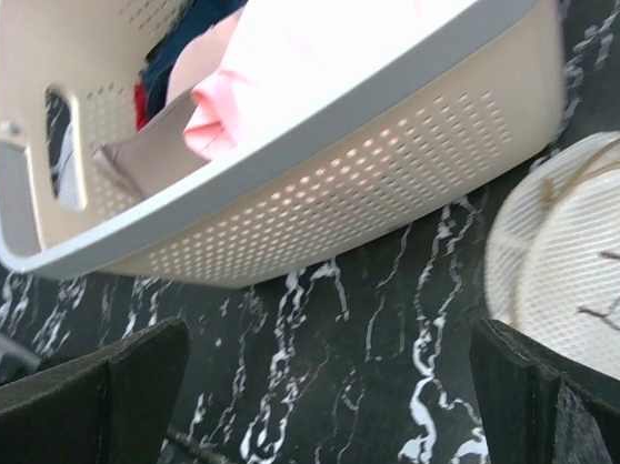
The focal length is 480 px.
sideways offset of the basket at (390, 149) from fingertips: right: 0.030 meters
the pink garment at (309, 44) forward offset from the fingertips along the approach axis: 0.197 meters
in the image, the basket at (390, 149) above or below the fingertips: above
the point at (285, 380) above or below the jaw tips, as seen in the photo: below
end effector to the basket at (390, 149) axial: 0.133 meters
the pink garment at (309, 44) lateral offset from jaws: left: 0.014 meters
